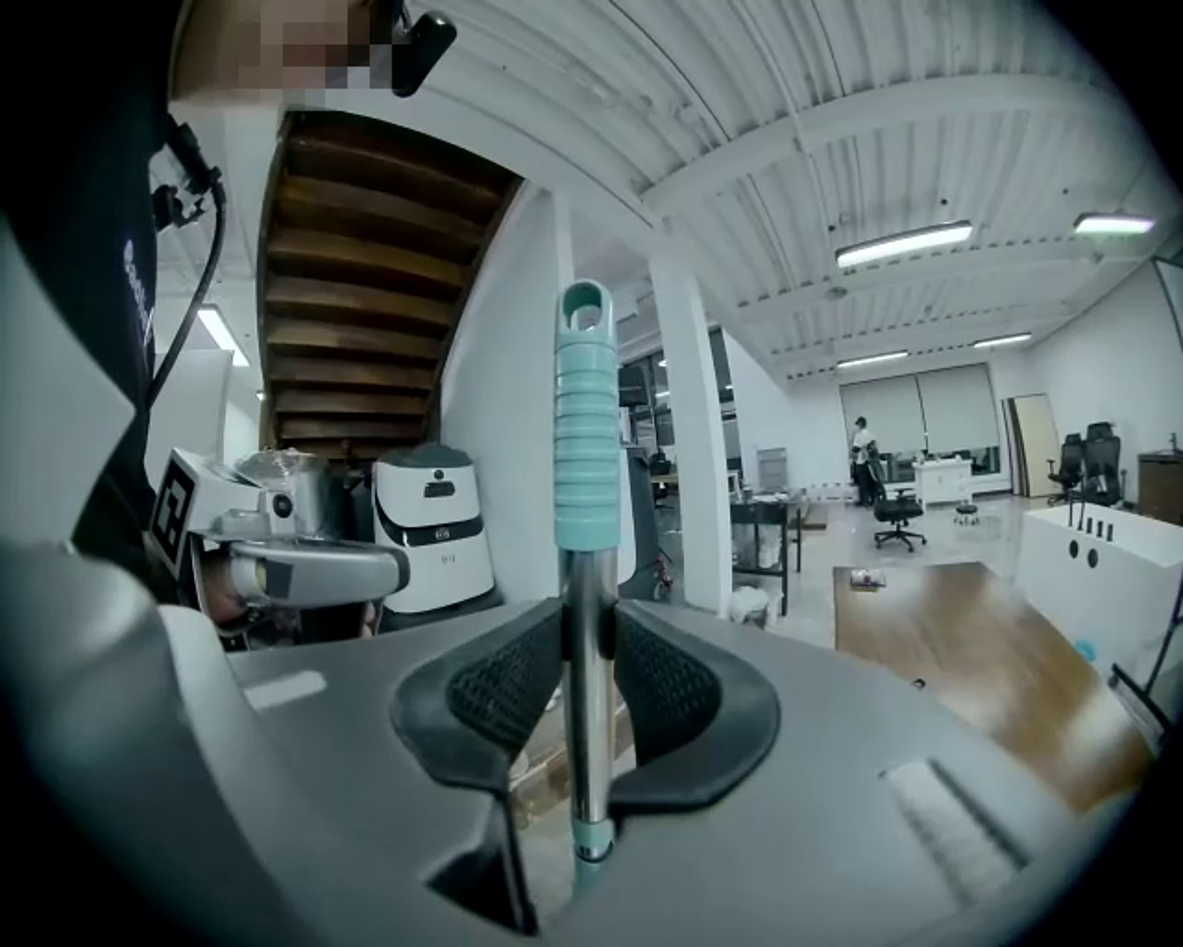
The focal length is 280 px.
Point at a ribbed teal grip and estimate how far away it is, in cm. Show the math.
Pixel: (585, 354)
Opposite edges: (555, 415), (616, 415)
Size in pixels = 616 − 555 = 61 px
Physical size ≈ 2.2 cm
Depth = focal length × physical size ÷ size in pixels = 280 × 2.2 ÷ 61 = 10.1 cm
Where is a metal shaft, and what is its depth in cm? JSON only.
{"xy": [588, 620], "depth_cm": 9.5}
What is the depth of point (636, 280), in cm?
571.4
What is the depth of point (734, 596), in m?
1.497
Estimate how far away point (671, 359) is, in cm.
165.9
